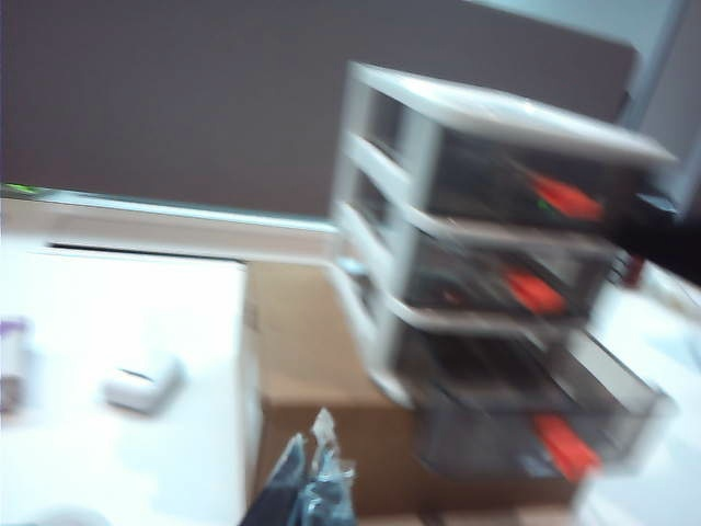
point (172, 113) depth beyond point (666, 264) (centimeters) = 35.6
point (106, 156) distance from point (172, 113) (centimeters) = 9.8
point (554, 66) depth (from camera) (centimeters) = 70.2
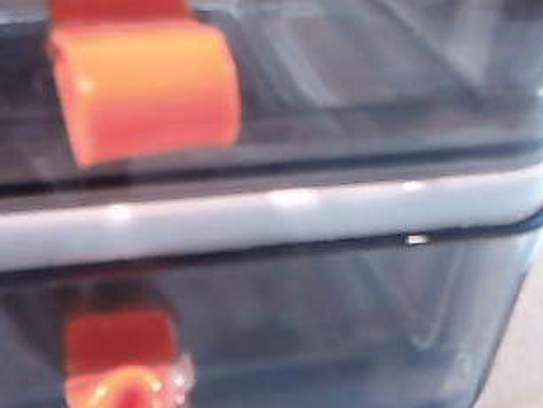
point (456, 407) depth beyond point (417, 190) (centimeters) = 3.0
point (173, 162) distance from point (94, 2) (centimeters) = 2.2
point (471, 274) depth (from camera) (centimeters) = 12.2
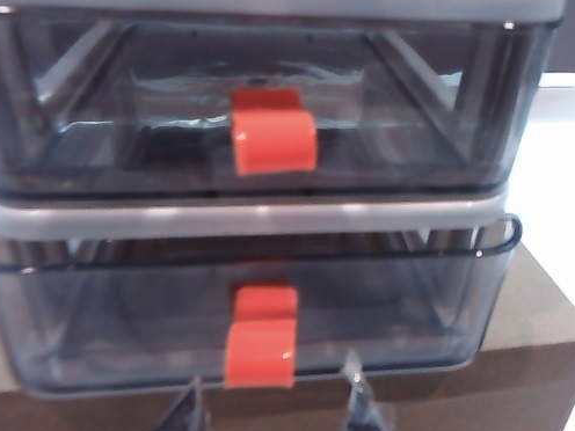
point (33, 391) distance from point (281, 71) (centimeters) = 10.3
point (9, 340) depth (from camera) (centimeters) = 13.5
